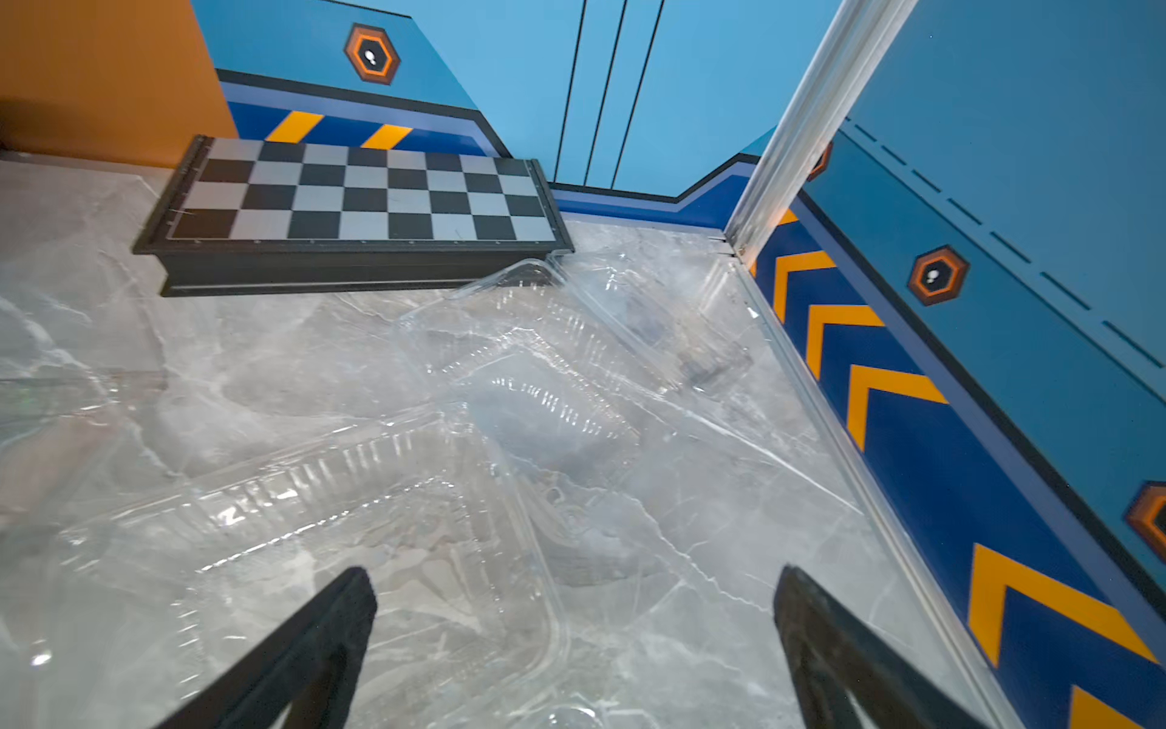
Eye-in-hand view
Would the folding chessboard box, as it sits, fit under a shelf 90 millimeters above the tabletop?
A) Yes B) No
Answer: A) Yes
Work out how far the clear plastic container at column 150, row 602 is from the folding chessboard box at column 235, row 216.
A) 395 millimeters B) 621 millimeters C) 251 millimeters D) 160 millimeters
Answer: C) 251 millimeters
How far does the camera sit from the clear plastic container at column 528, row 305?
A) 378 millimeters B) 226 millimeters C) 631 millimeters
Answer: A) 378 millimeters
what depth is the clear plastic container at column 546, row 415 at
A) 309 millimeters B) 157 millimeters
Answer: A) 309 millimeters
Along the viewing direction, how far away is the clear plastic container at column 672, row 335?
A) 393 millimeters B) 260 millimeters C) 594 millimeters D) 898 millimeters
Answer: A) 393 millimeters
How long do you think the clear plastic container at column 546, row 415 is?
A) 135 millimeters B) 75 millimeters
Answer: A) 135 millimeters
